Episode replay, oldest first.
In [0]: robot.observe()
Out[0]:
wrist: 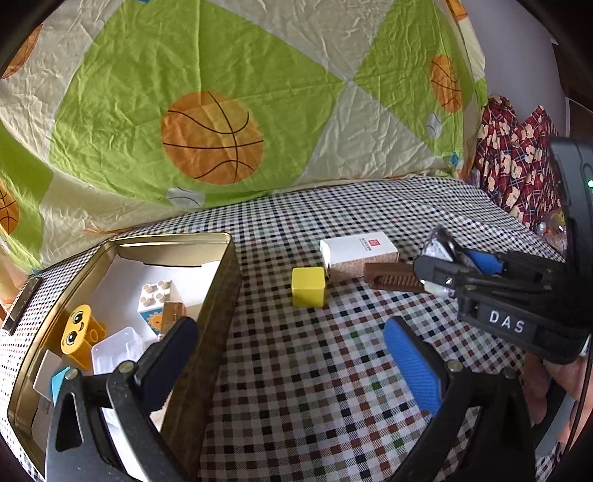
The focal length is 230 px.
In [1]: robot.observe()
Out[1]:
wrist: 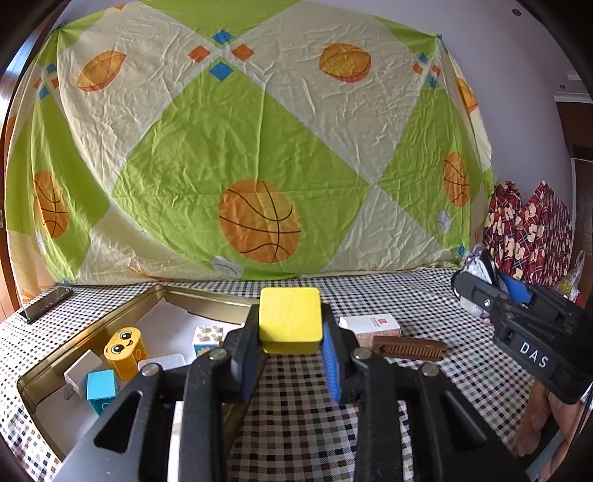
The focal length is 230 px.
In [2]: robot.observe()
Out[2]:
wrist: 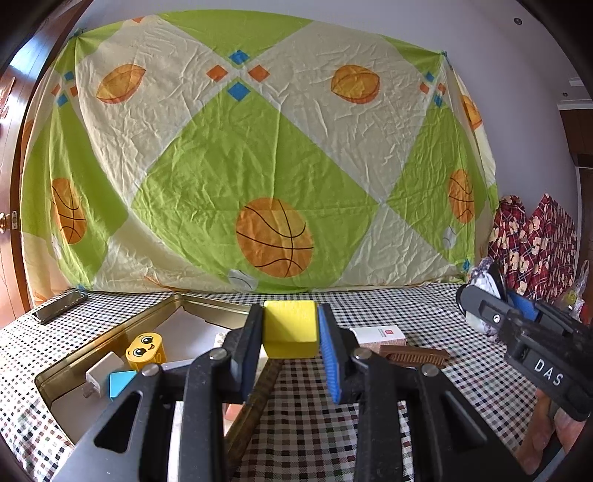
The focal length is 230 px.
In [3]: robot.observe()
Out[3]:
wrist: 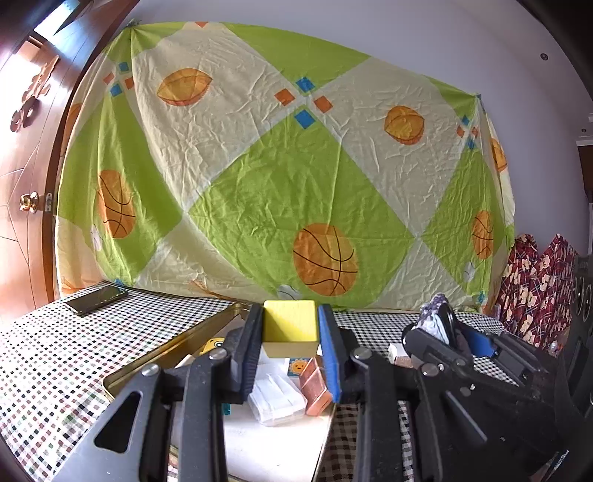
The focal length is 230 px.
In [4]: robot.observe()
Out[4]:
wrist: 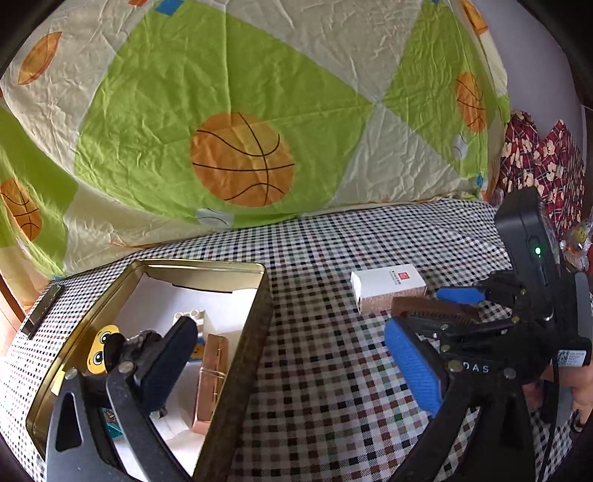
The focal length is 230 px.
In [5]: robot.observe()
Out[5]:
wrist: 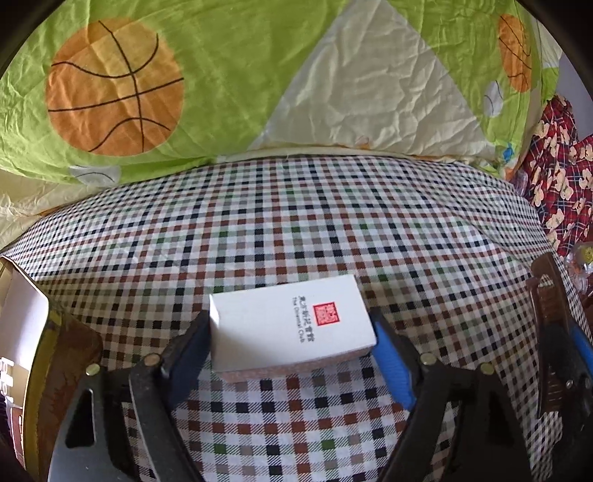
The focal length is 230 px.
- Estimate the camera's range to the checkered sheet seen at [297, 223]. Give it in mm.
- 178 mm or so.
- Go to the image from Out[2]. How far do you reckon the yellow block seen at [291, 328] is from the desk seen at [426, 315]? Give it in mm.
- Roughly 405 mm.
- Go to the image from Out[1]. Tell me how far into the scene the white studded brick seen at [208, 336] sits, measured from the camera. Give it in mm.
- Roughly 218 mm.
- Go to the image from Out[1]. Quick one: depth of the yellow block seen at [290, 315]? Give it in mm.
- Maybe 105 mm.
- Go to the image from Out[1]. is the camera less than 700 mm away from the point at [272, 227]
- Yes
